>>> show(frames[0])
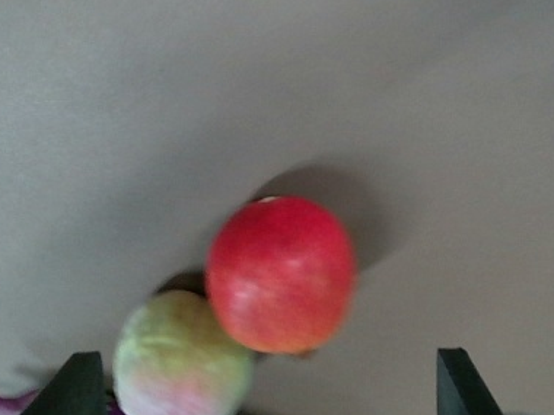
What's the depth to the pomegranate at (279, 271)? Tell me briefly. The depth is 27.3 centimeters.
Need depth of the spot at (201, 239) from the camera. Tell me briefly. About 34.1 centimeters.
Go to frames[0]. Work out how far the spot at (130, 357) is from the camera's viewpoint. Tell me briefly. About 32.7 centimeters.
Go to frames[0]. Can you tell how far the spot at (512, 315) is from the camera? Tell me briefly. Around 34.6 centimeters.
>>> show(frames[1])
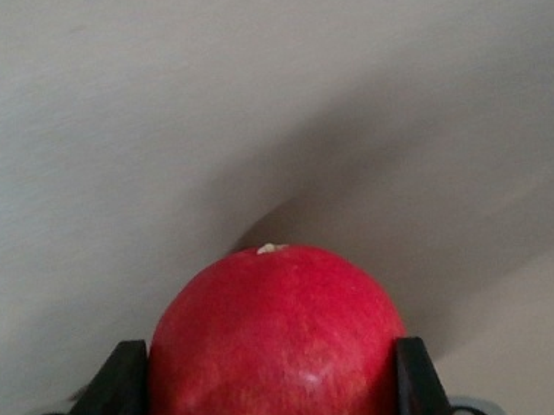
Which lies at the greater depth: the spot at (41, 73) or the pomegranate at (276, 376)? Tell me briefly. That would be the spot at (41, 73).
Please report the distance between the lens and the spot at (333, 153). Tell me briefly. It's about 18.6 centimeters away.
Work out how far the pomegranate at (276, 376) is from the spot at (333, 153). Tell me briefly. Around 8.1 centimeters.
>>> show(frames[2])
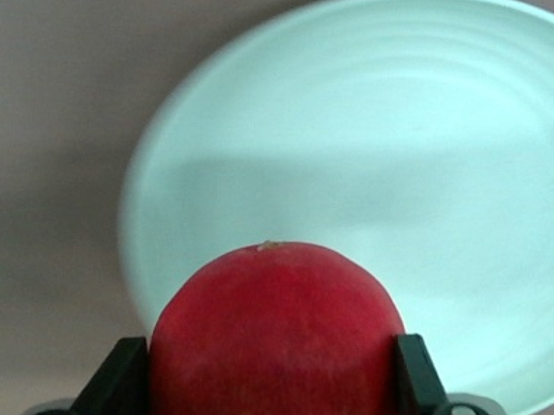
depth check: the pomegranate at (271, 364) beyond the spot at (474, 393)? no
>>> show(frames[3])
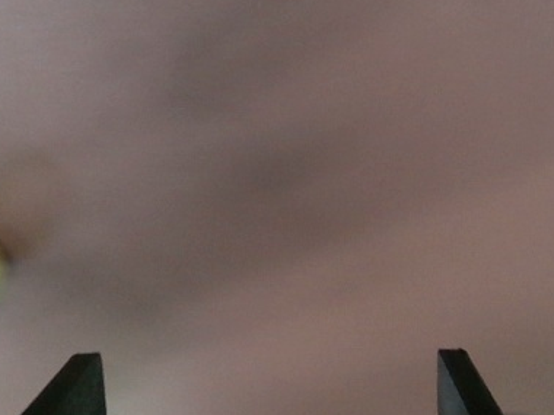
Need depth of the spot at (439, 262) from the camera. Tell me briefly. Close to 39.5 centimeters.
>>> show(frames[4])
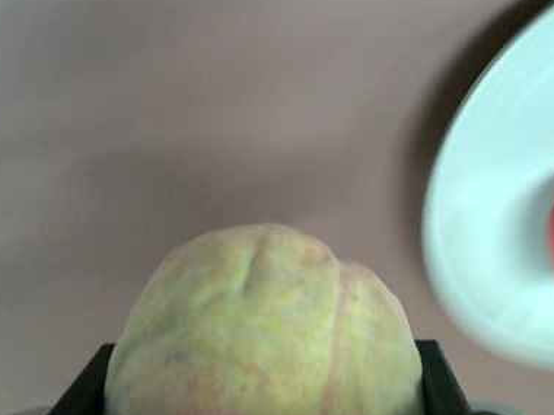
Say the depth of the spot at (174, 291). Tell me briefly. Roughly 13.0 centimeters.
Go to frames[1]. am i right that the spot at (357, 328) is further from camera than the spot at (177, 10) no
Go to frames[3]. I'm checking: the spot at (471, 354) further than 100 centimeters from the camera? no
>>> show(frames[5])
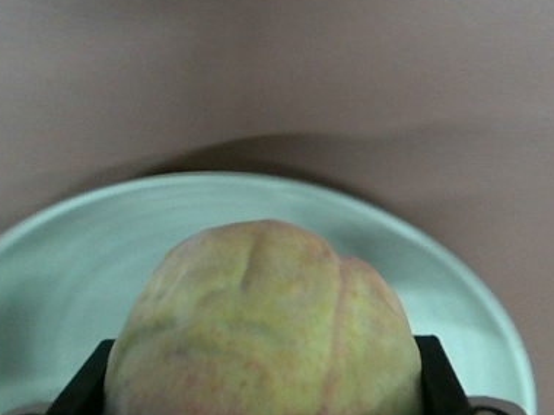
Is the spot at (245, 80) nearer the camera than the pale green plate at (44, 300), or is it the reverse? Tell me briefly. The spot at (245, 80) is closer to the camera.
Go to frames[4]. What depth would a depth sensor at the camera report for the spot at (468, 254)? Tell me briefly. Approximately 29.1 centimeters.
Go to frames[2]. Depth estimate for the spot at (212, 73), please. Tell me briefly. 21.4 centimeters.
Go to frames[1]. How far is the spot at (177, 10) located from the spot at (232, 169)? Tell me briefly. Roughly 5.4 centimeters.
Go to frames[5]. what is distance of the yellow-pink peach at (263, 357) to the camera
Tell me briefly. The depth is 11.5 centimeters.
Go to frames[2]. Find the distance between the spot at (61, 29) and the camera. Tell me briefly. Roughly 22.2 centimeters from the viewpoint.
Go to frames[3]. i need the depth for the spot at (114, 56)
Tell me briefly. 32.3 centimeters, roughly.
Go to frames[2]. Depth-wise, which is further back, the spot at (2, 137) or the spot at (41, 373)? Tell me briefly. The more distant is the spot at (41, 373).
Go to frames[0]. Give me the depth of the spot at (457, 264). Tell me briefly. Somewhere near 33.2 centimeters.
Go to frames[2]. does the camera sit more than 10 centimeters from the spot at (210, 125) yes
